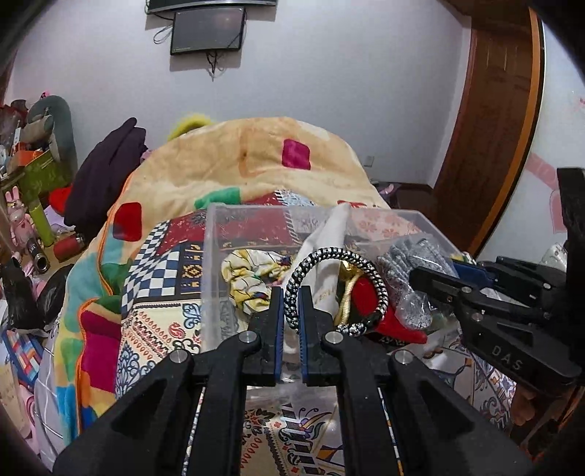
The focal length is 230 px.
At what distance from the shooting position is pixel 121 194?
1.455ft

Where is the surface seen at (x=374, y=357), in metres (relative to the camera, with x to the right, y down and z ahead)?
(0.031, 0.045, 0.072)

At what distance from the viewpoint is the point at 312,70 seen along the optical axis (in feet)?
3.634

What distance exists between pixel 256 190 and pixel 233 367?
0.397 m

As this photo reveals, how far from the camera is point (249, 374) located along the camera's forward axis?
6.5cm

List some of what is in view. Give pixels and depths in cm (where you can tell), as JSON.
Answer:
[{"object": "clear plastic bin", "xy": [211, 256]}, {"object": "white cloth", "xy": [329, 232], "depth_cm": 15.4}, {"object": "rolled yellow blanket", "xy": [256, 161], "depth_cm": 55.0}, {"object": "dark garment", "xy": [106, 176], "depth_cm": 44.8}, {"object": "yellow patterned cloth", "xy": [248, 278], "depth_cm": 18.5}]

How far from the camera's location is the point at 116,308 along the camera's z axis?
0.253m

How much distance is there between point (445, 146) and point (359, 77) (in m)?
1.168

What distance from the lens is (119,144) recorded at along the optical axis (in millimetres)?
513

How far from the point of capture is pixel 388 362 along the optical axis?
6.8cm

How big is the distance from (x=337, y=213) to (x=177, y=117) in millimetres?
1356

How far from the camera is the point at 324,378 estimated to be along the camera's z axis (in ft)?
0.217

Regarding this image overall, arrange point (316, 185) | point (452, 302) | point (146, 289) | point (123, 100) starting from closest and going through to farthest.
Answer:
point (452, 302)
point (146, 289)
point (316, 185)
point (123, 100)

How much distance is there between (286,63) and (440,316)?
4.686 feet

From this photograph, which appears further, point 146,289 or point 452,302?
point 146,289

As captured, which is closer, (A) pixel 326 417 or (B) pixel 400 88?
(A) pixel 326 417

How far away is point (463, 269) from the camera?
5.22 inches

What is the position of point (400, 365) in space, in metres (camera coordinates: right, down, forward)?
(0.037, 0.044, 0.062)
